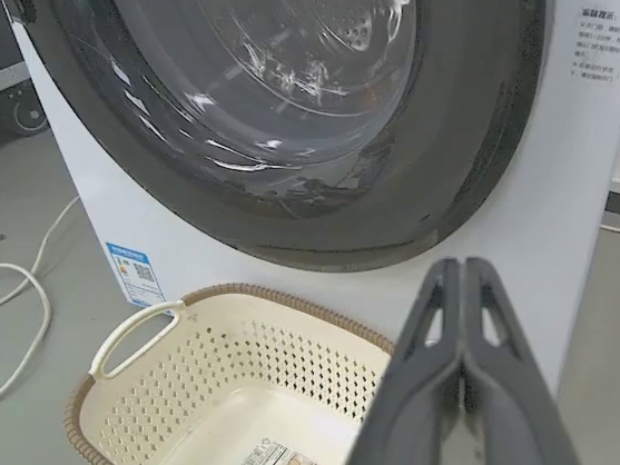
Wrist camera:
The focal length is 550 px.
[INFO] camera proximity the surface at 35,388 vs the surface at 71,198: surface at 35,388
[INFO] the surface at 530,132 range from camera (inches): 15.4
[INFO] viewer distance to the surface at 360,329 (inches): 23.6
[INFO] the surface at 139,57 depth value (inches): 22.6
[INFO] the surface at 314,279 camera depth (inches): 24.6
